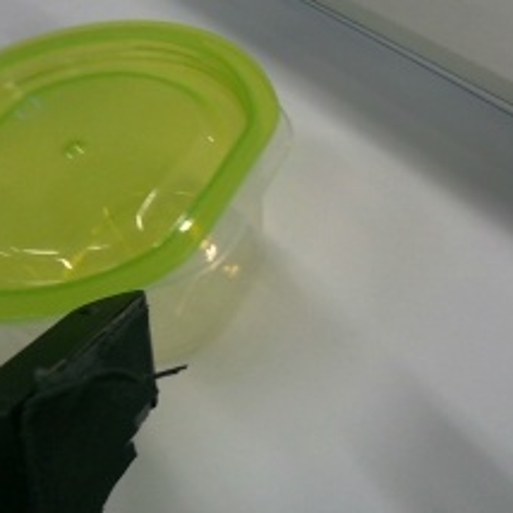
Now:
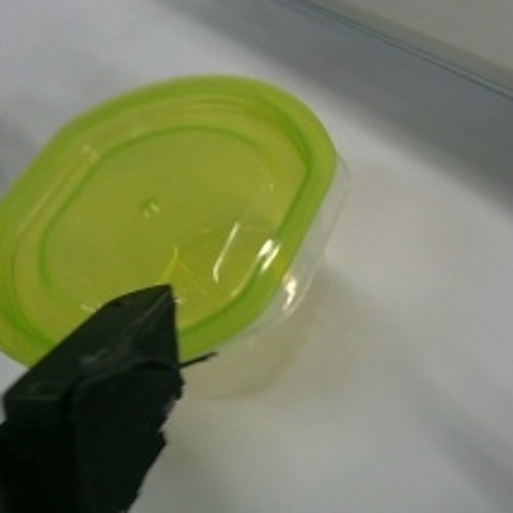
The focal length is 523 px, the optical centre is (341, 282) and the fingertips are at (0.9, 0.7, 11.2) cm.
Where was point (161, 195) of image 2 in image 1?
[88, 138]
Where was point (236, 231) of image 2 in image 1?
[166, 181]
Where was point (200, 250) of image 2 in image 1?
[125, 197]
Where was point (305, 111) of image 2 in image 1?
[252, 64]
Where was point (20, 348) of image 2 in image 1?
out of view
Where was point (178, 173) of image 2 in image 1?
[107, 115]
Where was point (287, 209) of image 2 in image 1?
[222, 161]
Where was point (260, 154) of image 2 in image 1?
[199, 106]
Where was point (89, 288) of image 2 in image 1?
out of view
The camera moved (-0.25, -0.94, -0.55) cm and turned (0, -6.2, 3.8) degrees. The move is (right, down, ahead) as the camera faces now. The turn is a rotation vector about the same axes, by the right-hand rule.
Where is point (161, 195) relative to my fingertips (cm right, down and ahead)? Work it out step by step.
Match in image 1: (88, 138)
Lens distortion: small
Corrected for the turn = (88, 138) rotated by (0, 6.2, -3.8) degrees = (146, 159)
Parallax in y = 159 - 195 = -36 px
Pixels from centre = 159 - 282 = -123 px
Depth = (focal length * move down - pixels from centre * move ahead) / parallax = (523 * (-0.94) - (-123) * (-0.55)) / (-36) = (-491.62 - 67.65) / (-36) = -559.27 / (-36) = 15.5 cm
Right of the camera = (x - centre x) * depth / focal length = (161 - 341) * 15.5 / 523 = -5.3 cm
Down from the camera = (y - centre y) * depth / focal length = (195 - 282) * 15.5 / 523 = -2.6 cm
From the fingertips = (right, down, depth) - fingertips = (-5.3, -2.6, 15.5) - (0.9, 0.7, 11.2) = (-6.2, -3.3, 4.3) cm
Between the fingers? no
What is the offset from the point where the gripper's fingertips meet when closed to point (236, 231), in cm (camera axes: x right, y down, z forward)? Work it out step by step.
Match in image 1: (166, 181)
Lens distortion: small
Corrected for the turn = (166, 181) rotated by (0, 6.2, -3.8) degrees = (221, 194)
Parallax in y = 194 - 231 = -37 px
Pixels from centre = 194 - 282 = -88 px
Depth = (focal length * move down - pixels from centre * move ahead) / parallax = (523 * (-0.94) - (-88) * (-0.55)) / (-37) = (-491.62 - 48.4) / (-37) = -540.02 / (-37) = 14.6 cm
Right of the camera = (x - centre x) * depth / focal length = (236 - 341) * 14.6 / 523 = -2.9 cm
Down from the camera = (y - centre y) * depth / focal length = (231 - 282) * 14.6 / 523 = -1.4 cm
From the fingertips = (right, down, depth) - fingertips = (-2.9, -1.4, 14.6) - (0.9, 0.7, 11.2) = (-3.8, -2.1, 3.4) cm
Between the fingers? no
